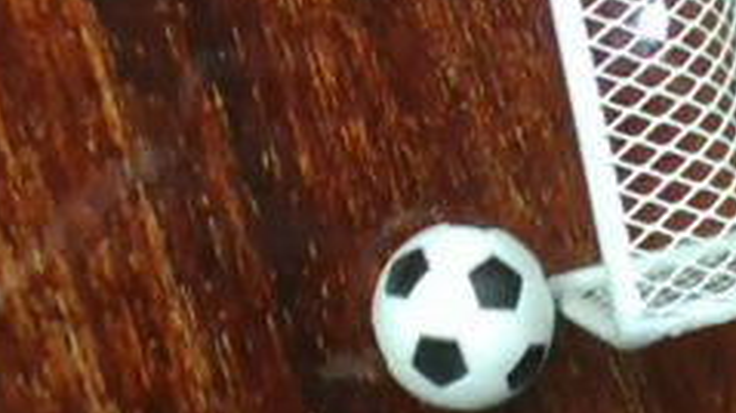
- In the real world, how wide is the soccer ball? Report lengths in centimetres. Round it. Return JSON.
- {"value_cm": 3}
